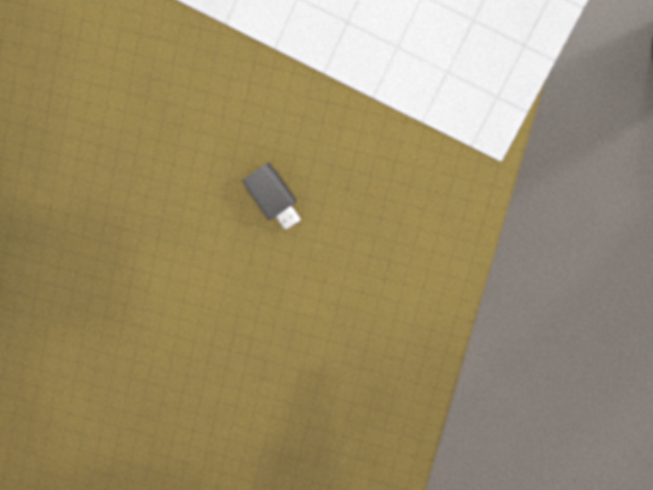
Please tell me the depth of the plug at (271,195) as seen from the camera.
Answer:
16.6 in from the camera.
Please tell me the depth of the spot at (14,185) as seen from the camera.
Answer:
17.4 in from the camera.
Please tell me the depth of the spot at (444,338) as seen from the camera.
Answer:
17.0 in from the camera.
